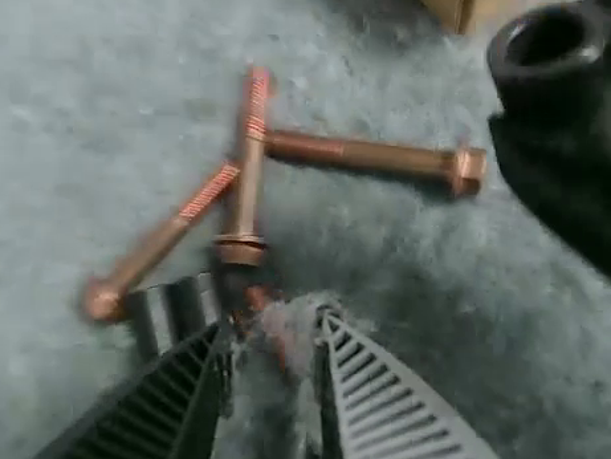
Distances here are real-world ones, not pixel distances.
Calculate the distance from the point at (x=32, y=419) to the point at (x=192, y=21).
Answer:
Straight-line distance, the point at (x=32, y=419) to the point at (x=192, y=21): 16.7 cm.
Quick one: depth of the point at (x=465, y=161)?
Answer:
In camera coordinates, the point at (x=465, y=161) has a depth of 19.3 cm.
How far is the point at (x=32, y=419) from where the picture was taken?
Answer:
In this image, the depth of the point at (x=32, y=419) is roughly 21.4 cm.
